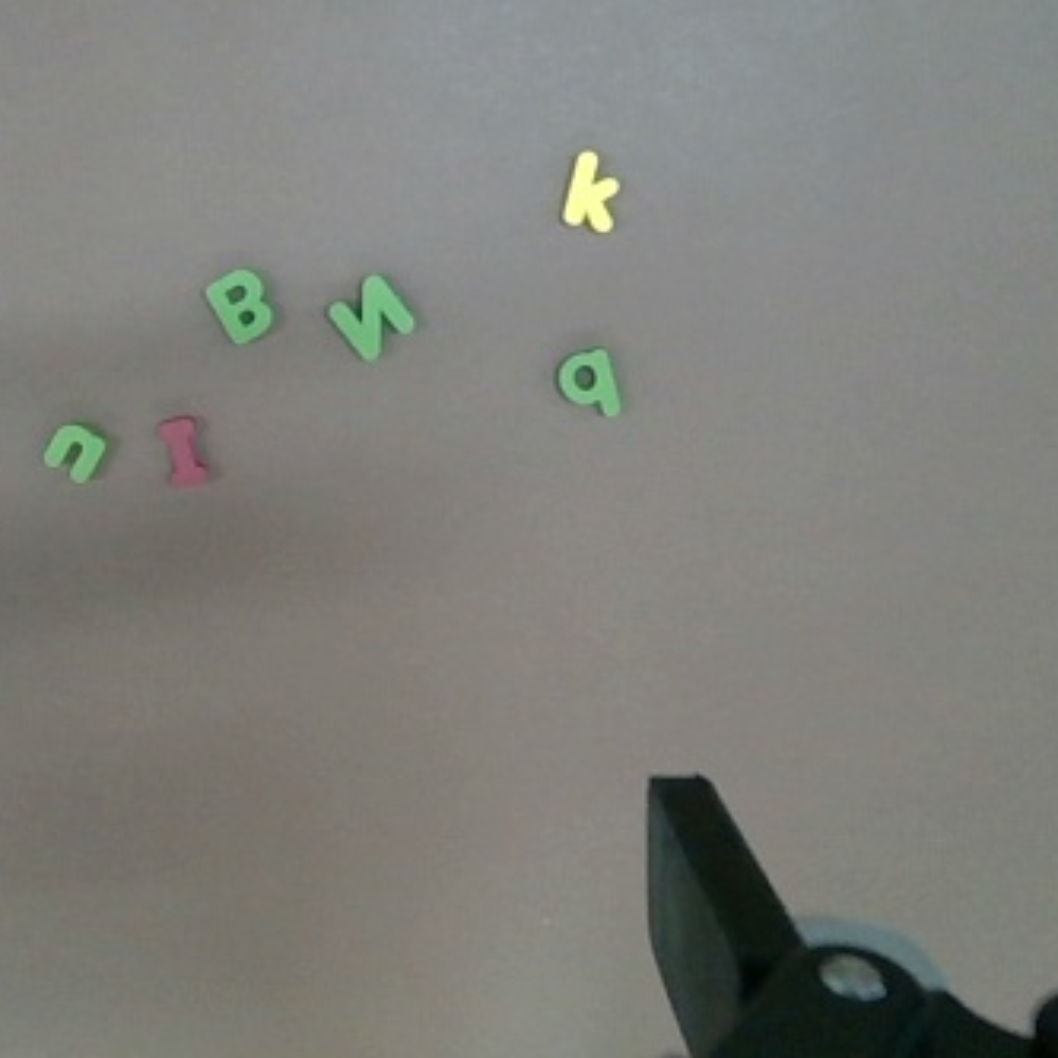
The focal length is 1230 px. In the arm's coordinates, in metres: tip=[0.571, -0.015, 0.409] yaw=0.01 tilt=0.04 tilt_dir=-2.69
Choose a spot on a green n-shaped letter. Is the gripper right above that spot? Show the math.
Green n-shaped letter: at (357, 322)
Going straight down, the gripper lands at: (366, 363)
Gap right in the picture ≈ -0.004 m
Gap up in the picture ≈ 0.020 m
Picture right, in the arm's axes = (cos(yaw), sin(yaw)) = (cos(0.01), sin(0.01)) = (1.000, 0.010)
Picture up, in the arm's axes = (-sin(yaw), cos(yaw)) = (-0.010, 1.000)
Move = gap right × picture right + gap up × picture up = -0.004 × (1.000, 0.010) + 0.020 × (-0.010, 1.000) = (-0.004, 0.020) m
Target = tip + move = (0.571, -0.015) + (-0.004, 0.020) = (0.567, 0.005) m
Length of the move = √((-0.004)² + 0.020²) = 0.02040 m
Lined up (within 0.02 m)? 0.02040 ≥ 0.02, so no
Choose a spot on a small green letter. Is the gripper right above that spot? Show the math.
Small green letter: at (586, 376)
Going straight down, the gripper lands at: (366, 363)
Gap right in the picture ≈ 0.102 m
Gap up in the picture ≈ -0.006 m
Picture right, in the arm's axes = (cos(yaw), sin(yaw)) = (cos(0.01), sin(0.01)) = (1.000, 0.010)
Picture up, in the arm's axes = (-sin(yaw), cos(yaw)) = (-0.010, 1.000)
Move = gap right × picture right + gap up × picture up = 0.102 × (1.000, 0.010) + (-0.006) × (-0.010, 1.000) = (0.102, -0.005) m
Target = tip + move = (0.571, -0.015) + (0.102, -0.005) = (0.673, -0.020) m
Length of the move = √(0.102² + (-0.005)²) = 0.102 m
Lined up (within 0.02 m)? 0.102 ≥ 0.02, so no
